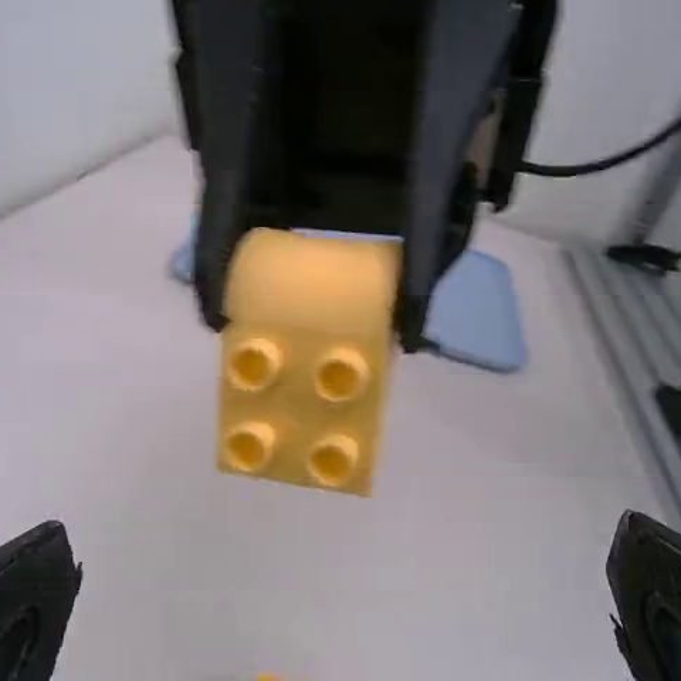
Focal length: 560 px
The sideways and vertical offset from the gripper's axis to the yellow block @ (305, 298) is 6 mm to the left and 37 mm up.
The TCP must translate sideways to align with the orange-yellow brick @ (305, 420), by 6 mm to the left.
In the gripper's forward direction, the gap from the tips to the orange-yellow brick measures 14 mm.
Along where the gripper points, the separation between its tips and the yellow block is 22 mm.
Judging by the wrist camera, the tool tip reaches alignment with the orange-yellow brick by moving up.
